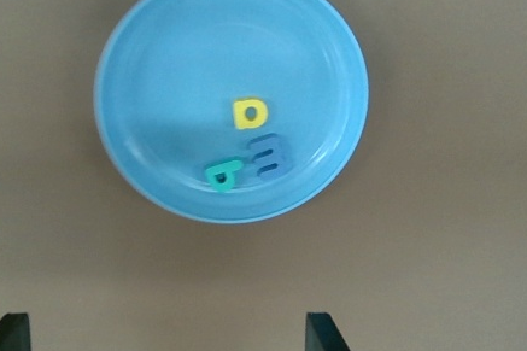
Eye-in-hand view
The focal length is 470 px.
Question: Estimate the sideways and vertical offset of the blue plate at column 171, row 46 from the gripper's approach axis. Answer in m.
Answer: left: 0.009, up: 0.118

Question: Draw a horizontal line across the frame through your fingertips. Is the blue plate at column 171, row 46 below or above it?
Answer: above

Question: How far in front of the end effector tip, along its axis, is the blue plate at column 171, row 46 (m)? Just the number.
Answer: 0.180

